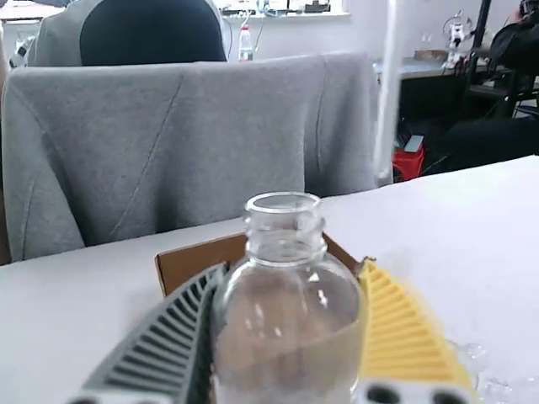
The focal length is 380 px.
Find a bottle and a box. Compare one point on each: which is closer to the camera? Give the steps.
Bottle: at (287, 324), depth ≈ 9.2 cm
Box: at (180, 264), depth ≈ 35.3 cm
Compare the depths: 9.2 < 35.3
Closer to the camera: bottle
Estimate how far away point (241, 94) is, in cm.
45.9
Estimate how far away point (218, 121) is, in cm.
45.1
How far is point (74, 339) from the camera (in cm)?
31.1
